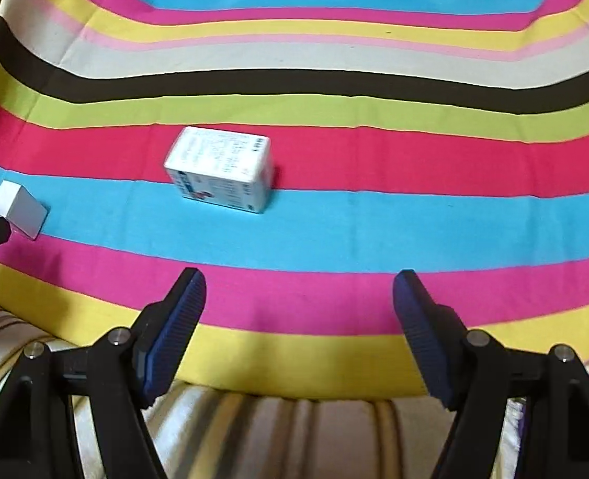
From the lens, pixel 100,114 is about 28.9 cm away.
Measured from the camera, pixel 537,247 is 20.6 cm away.
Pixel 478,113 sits 26.9 cm from the camera.
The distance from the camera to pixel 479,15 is 33.3 cm.
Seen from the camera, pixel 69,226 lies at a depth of 23.2 cm.
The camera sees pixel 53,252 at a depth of 22.3 cm.
